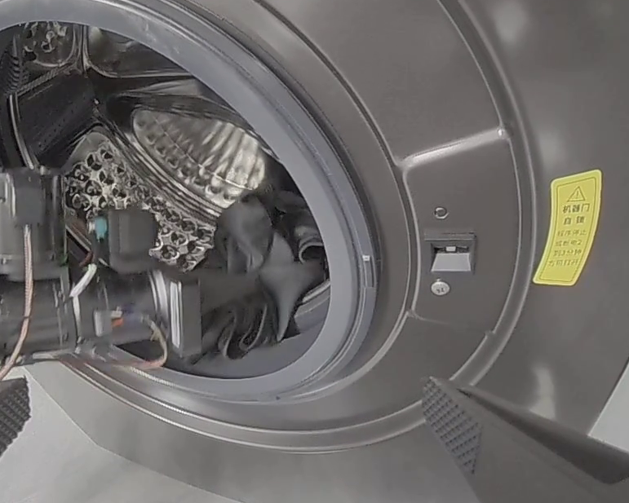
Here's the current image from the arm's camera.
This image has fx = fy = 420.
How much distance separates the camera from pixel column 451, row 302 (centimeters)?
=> 21.0
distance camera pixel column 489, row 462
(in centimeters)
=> 7.9
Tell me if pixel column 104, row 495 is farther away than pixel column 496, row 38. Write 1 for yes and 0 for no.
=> 1
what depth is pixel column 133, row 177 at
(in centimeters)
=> 56.2
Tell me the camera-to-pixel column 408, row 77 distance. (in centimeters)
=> 14.2
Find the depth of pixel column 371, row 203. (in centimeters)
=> 18.4
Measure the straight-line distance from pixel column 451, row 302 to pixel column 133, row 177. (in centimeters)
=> 49.6
